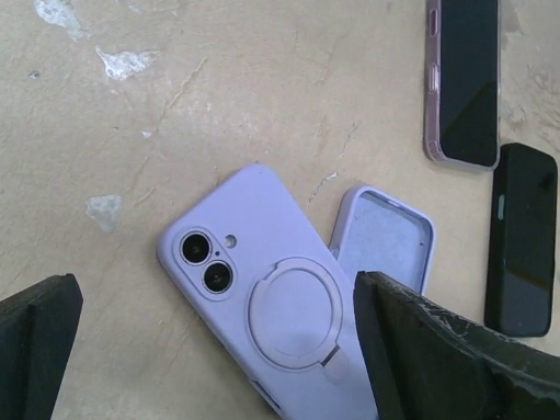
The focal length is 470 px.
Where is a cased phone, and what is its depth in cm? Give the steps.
Position in the image: (247, 260)
Edge pixels: (234, 358), (344, 273)
Size in pixels = √((344 − 234)² + (358 − 273)²) = 139 px
Actual size ≈ 7.5 cm
Depth = focal length × actual size ÷ size in pixels = 470 × 7.5 ÷ 139 = 25.4 cm
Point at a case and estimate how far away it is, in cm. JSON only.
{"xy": [381, 240], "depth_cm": 30.0}
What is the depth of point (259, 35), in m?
0.261
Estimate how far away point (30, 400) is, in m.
0.113
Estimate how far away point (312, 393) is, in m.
0.240
